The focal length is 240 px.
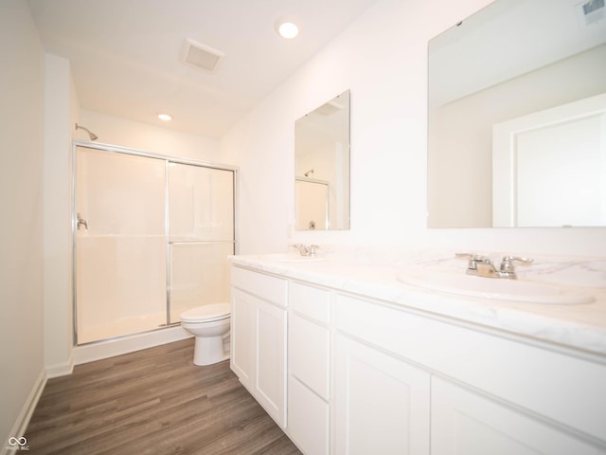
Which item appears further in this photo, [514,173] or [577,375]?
[514,173]

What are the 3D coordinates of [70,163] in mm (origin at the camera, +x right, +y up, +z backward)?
(-1891, 520, -1948)

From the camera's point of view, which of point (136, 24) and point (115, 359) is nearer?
point (136, 24)

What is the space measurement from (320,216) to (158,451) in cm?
156

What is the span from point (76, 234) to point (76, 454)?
5.20ft

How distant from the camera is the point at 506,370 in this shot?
0.51 meters

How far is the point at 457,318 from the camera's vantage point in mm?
577

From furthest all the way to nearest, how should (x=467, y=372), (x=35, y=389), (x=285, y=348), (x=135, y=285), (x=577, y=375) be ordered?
1. (x=135, y=285)
2. (x=35, y=389)
3. (x=285, y=348)
4. (x=467, y=372)
5. (x=577, y=375)

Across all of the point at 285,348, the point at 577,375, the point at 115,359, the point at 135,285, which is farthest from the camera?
the point at 135,285

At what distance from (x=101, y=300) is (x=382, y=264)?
119 inches

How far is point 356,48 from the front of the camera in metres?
1.52

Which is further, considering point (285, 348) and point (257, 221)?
point (257, 221)

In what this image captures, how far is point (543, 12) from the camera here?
867 mm

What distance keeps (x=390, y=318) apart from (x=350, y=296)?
0.17 metres

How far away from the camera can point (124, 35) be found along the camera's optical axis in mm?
1643

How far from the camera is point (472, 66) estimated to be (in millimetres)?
1064

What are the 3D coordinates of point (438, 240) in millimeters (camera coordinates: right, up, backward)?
(638, -60, -1124)

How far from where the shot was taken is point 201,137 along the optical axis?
11.3 ft

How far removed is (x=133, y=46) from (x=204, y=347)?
236 centimetres

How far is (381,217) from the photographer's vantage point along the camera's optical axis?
1357 mm

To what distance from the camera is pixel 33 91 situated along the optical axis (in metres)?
1.58

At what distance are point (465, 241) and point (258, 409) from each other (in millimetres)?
1497

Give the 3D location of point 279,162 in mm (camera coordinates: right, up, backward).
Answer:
(-214, 599, -2211)
